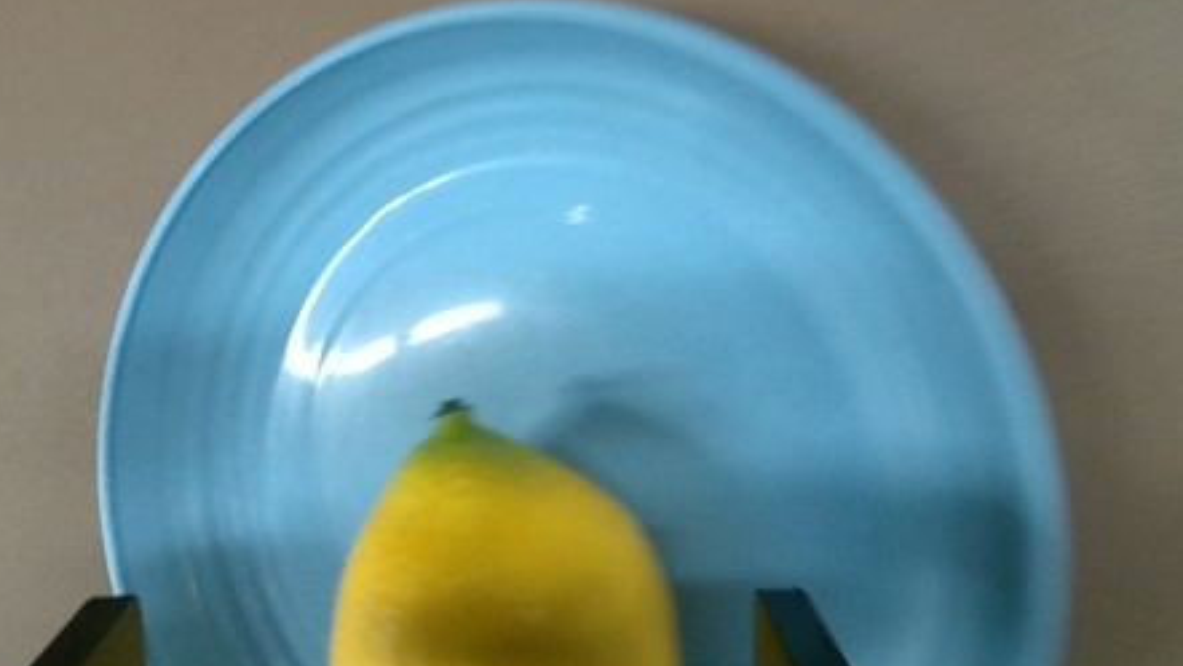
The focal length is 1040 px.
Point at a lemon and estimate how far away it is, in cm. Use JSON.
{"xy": [504, 640], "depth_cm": 16.9}
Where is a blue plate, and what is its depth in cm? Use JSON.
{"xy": [809, 359], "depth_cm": 19.2}
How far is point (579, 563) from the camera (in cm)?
17.9
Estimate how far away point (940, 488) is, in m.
0.18
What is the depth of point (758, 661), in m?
0.15
